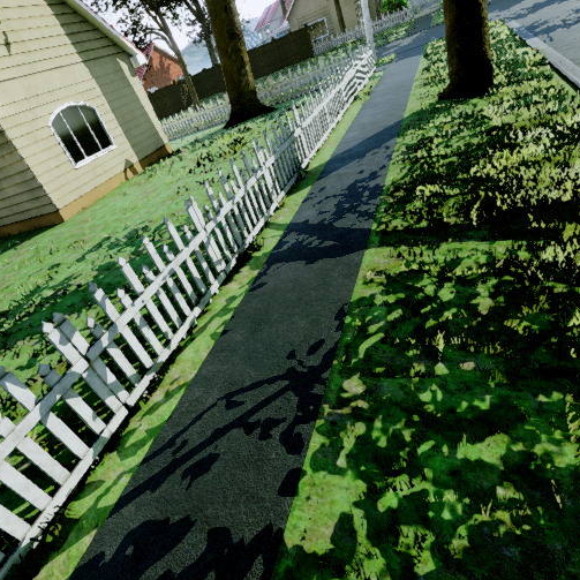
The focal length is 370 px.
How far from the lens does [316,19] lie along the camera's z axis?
33.8 metres

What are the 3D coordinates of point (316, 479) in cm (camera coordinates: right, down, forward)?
(15, 114, 222)

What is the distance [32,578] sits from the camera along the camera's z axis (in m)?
2.17

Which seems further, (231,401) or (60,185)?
(60,185)

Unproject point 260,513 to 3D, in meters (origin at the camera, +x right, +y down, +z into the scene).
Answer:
(-0.18, 1.31, 2.13)

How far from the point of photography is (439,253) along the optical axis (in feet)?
12.3

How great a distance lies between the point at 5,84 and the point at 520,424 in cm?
1260

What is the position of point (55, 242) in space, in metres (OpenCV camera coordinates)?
(-5.74, -1.15, 8.62)

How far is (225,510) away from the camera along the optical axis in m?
2.20

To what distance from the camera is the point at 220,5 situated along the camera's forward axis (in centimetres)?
1312

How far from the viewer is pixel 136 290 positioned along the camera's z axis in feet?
10.6

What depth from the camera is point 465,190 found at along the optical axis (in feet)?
15.3

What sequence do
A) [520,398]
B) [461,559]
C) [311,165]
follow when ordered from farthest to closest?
1. [311,165]
2. [520,398]
3. [461,559]

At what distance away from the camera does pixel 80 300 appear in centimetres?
526

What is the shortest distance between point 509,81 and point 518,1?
15.2 meters

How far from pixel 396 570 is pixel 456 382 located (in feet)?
3.97

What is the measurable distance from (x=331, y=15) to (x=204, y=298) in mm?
38268

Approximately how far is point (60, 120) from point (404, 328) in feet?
38.9

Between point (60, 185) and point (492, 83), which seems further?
point (60, 185)

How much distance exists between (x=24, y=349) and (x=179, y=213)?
370cm

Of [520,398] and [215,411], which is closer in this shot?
[520,398]

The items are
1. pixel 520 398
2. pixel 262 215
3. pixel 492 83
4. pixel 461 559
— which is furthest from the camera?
pixel 492 83

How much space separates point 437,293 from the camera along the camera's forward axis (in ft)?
10.8
